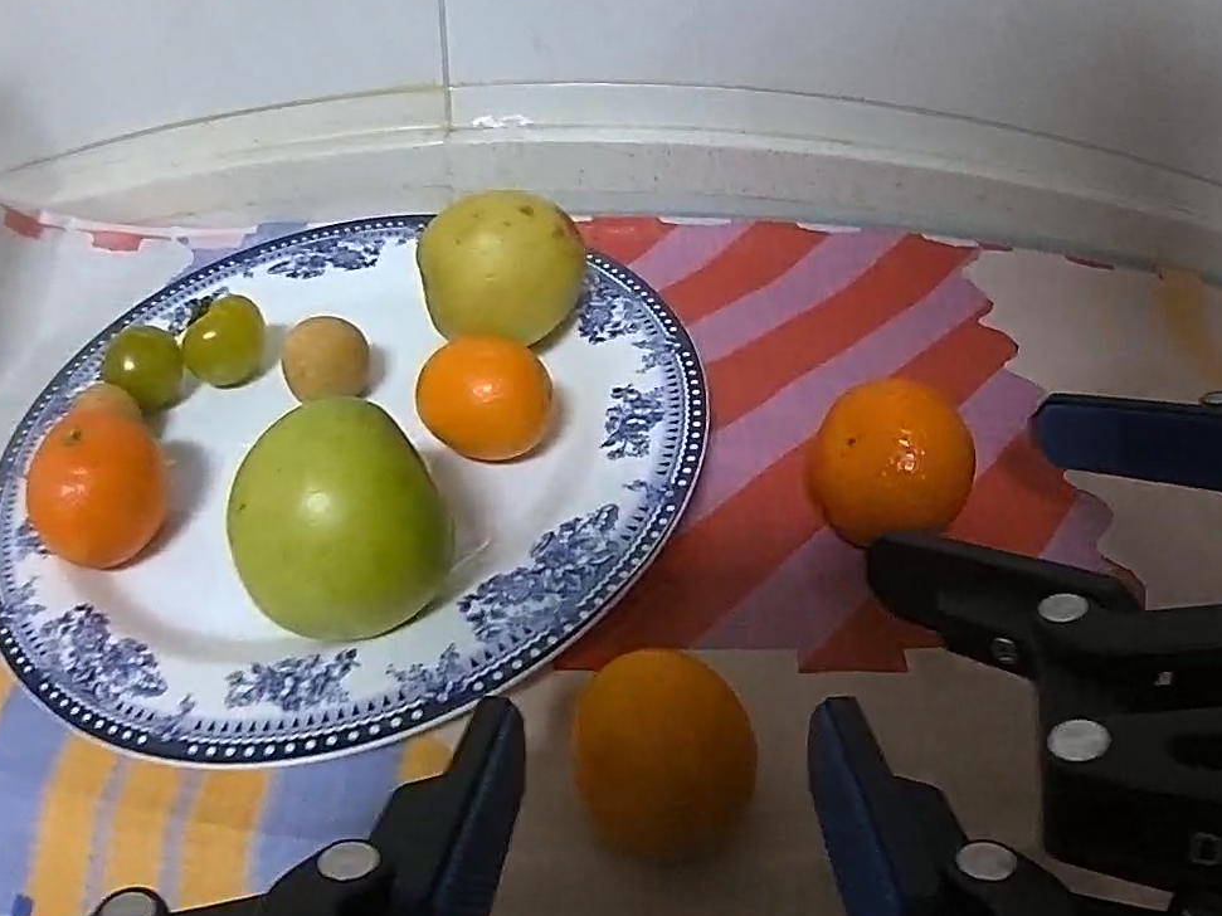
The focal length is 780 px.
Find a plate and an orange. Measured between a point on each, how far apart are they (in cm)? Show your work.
Plate: pixel (651, 469), depth ≈ 18.5 cm
Orange: pixel (663, 753), depth ≈ 12.1 cm
Gap in the image plane ≈ 4.9 cm
Depth gap = 18.5 - 12.1 = 6.4 cm
Total distance = √(gap in the image plane² + depth gap²) = √(4.9² + 6.4²) = 8.1 cm
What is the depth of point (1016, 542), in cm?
19.1
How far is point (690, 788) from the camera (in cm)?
11.9
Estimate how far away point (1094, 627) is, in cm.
9.5
